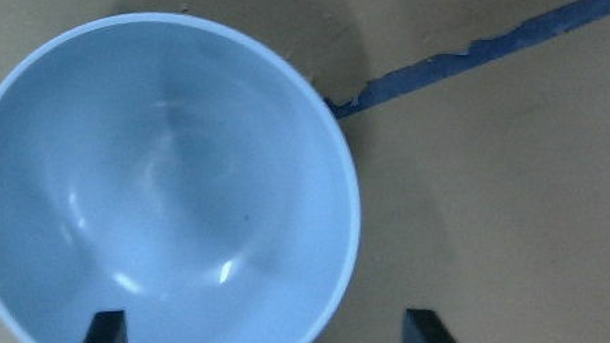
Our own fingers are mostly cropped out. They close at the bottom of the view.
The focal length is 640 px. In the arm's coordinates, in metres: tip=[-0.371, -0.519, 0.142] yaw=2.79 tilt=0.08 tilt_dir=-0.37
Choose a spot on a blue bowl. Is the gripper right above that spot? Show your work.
Blue bowl: at (160, 172)
Where the gripper would land: (271, 208)
Offset right in the image ≈ -0.049 m
Offset up in the image ≈ 0.014 m
Image right, in the arm's axes = (cos(yaw), sin(yaw)) = (cos(2.79), sin(2.79)) = (-0.939, 0.344)
Image up, in the arm's axes = (-sin(yaw), cos(yaw)) = (-0.344, -0.939)
Move = offset right · image right + offset up · image up = -0.049 · (-0.939, 0.344) + 0.014 · (-0.344, -0.939) = (0.041, -0.030) m
New position = tip + move = (-0.371, -0.519) + (0.041, -0.030) = (-0.330, -0.549) m
Length of the move = √(0.041² + (-0.030)²) = 0.051 m
Lined up (within 0.02 m)? 0.051 ≥ 0.02, so no
